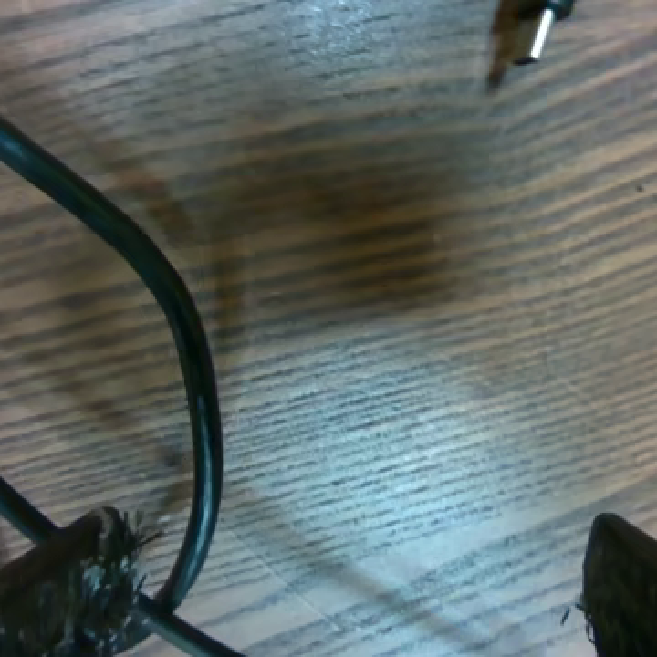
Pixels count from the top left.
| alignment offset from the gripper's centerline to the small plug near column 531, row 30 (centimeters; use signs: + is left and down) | (-2.8, -7.5) |
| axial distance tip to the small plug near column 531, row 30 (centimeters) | 4.0 |
